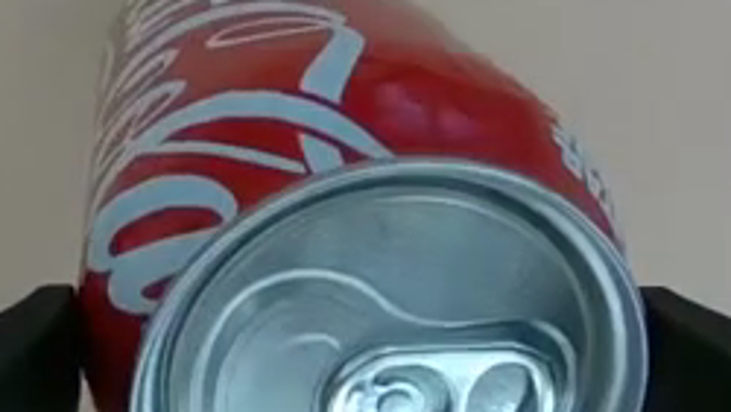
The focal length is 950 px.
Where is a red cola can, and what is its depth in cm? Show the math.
Pixel: (364, 299)
Edge pixels: (86, 270), (627, 270)
Size in pixels = 627 − 86 = 541 px
True size ≈ 5.4 cm
Depth = focal length × true size ÷ size in pixels = 950 × 5.4 ÷ 541 = 9.5 cm
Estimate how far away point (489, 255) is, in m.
0.092
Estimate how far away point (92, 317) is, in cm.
9.8
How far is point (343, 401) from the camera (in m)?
0.093
